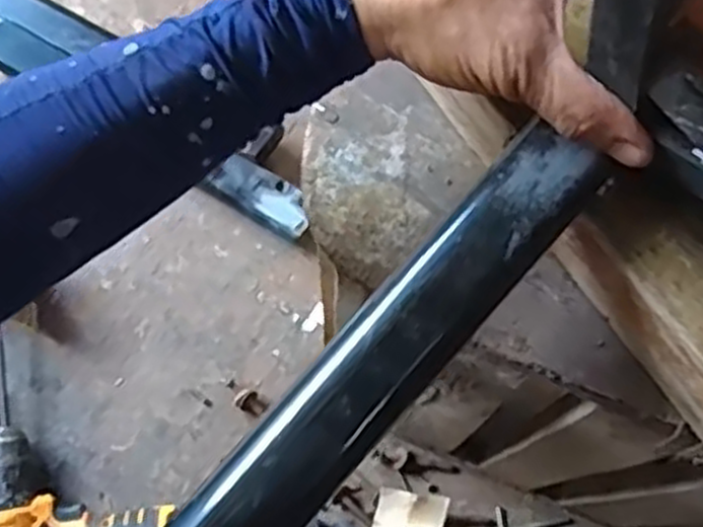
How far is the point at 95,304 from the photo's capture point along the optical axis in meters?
0.855

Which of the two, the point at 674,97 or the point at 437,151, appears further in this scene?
the point at 437,151

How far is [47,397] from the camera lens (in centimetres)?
82.0

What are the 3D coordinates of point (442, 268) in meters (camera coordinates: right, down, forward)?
(0.036, 0.002, 0.316)

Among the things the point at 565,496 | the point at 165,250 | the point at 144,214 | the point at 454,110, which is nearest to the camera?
the point at 144,214

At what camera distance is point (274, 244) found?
34.33 inches

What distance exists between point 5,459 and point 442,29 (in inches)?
25.13

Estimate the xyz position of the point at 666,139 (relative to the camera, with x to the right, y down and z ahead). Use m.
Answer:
(0.120, -0.047, 0.300)

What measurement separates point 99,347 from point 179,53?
582 millimetres

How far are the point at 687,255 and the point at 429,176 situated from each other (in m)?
0.133

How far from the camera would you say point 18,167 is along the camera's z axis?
317mm

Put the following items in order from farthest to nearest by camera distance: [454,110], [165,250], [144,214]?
[165,250], [454,110], [144,214]

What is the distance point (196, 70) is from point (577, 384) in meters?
0.227

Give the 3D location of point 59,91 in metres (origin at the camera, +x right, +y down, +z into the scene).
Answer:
(-0.114, -0.067, 0.318)

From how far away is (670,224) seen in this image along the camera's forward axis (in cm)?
35.0

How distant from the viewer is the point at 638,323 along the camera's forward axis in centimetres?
36.1

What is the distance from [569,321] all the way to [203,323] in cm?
52.9

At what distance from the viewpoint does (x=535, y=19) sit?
11.49 inches

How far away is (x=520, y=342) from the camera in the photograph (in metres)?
0.390

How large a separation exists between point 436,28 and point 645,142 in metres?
0.089

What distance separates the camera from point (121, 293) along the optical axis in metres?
0.859

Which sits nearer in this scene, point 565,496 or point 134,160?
point 134,160

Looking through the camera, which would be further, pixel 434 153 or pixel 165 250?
pixel 165 250
